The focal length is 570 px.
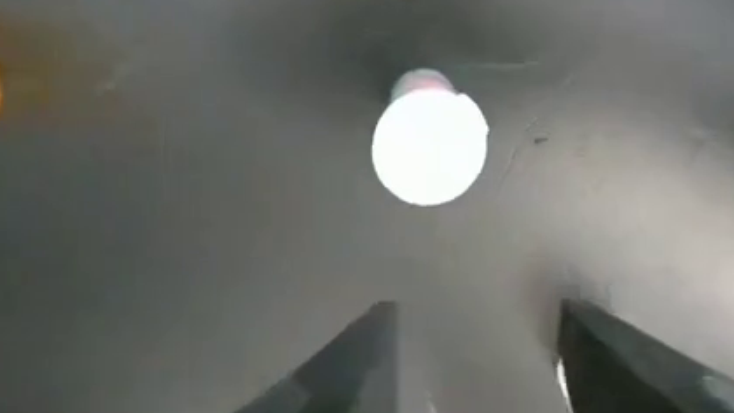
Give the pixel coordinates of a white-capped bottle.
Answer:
[427,144]

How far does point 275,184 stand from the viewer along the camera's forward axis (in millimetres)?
215

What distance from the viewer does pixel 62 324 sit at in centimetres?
24.9

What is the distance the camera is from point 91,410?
0.265 meters

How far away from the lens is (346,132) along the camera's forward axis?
204mm

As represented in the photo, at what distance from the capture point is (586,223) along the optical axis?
20.4cm

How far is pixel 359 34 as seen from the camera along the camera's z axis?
19.2 cm

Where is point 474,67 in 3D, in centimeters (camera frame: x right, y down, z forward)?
(3.6, -4.7, 19.0)

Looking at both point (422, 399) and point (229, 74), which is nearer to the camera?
point (229, 74)

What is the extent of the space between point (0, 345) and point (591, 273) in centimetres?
24.8

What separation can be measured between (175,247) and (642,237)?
0.587ft

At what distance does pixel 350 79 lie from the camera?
0.648ft

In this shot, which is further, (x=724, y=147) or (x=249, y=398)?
(x=249, y=398)

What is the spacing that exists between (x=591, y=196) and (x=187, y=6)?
15.3 cm

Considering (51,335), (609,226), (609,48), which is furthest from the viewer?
(51,335)

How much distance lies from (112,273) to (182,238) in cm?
3.5

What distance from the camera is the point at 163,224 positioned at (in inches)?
8.91

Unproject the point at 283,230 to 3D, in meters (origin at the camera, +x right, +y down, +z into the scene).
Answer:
(-0.031, 0.009, 0.221)
